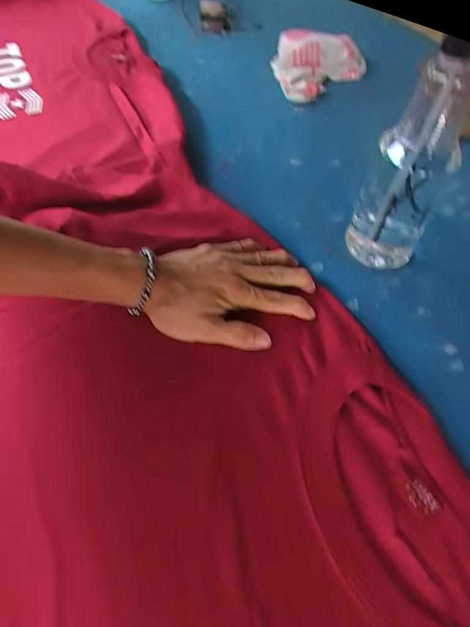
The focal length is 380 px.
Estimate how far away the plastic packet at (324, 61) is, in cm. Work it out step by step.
Opposite edges: (270, 66), (366, 66)
Actual span ≈ 15.0 cm
Apparent span = 366 - 270 = 96 px
Distance = focal length × actual span / apparent span = 380 × 15.0 / 96 = 59.4 cm
